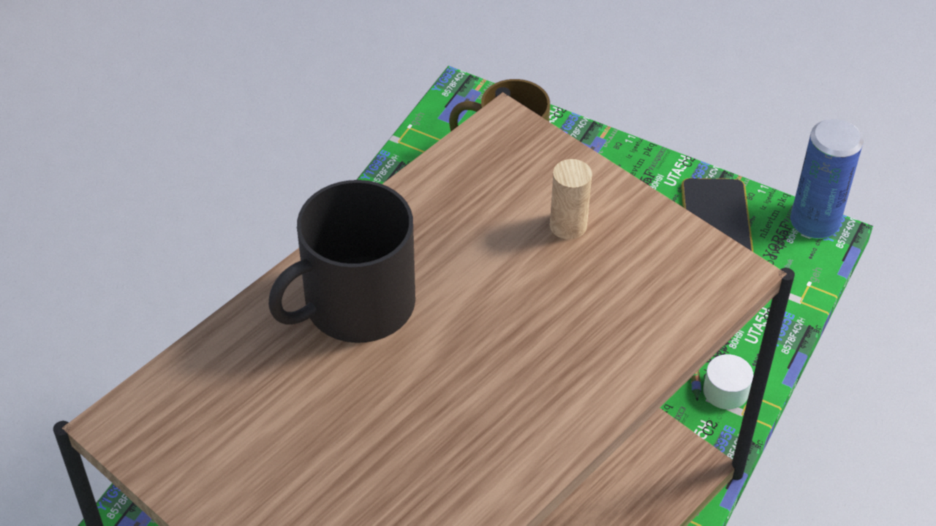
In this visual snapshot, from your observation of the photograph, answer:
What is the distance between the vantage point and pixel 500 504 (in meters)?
1.129

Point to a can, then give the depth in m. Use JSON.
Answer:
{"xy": [826, 178], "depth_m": 1.611}

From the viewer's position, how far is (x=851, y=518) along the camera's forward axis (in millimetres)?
2457

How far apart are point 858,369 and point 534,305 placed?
1524 mm

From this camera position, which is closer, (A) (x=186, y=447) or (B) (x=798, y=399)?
(A) (x=186, y=447)

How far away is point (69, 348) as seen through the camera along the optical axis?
2.657 m

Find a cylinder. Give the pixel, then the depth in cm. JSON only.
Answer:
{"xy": [727, 381], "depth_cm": 152.8}

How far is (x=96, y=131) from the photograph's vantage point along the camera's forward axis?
117.54 inches

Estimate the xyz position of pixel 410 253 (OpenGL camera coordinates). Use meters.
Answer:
(-0.043, 0.007, -1.186)

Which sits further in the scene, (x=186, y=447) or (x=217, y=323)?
(x=217, y=323)

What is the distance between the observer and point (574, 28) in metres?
3.181

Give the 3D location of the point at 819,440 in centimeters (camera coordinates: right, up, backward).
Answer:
(56.5, -28.5, -254.9)

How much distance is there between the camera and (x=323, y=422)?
1173mm

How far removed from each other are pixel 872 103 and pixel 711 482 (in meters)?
1.749

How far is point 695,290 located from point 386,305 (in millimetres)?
249

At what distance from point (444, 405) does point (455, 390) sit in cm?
1.6

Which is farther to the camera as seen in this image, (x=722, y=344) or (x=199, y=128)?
(x=199, y=128)

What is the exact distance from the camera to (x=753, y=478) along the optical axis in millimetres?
2502

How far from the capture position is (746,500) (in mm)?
2476
